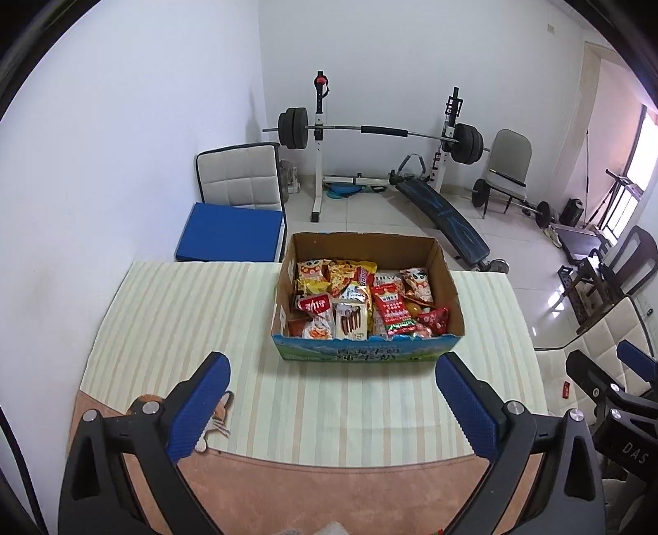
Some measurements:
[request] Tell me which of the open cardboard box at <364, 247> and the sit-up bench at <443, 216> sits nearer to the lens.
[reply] The open cardboard box.
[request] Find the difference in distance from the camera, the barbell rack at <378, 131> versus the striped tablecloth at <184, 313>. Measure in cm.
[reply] About 117.5 cm.
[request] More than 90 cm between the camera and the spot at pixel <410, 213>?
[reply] Yep.
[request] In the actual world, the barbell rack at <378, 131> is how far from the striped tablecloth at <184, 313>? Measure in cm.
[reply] About 176.9 cm.
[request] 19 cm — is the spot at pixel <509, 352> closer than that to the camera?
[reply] Nope.
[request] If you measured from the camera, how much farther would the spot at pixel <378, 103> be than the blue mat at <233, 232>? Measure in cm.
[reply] About 67.2 cm.
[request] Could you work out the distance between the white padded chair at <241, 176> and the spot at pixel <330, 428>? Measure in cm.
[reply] About 107.1 cm.
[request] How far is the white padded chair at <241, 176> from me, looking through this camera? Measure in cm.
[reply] About 106.7 cm.
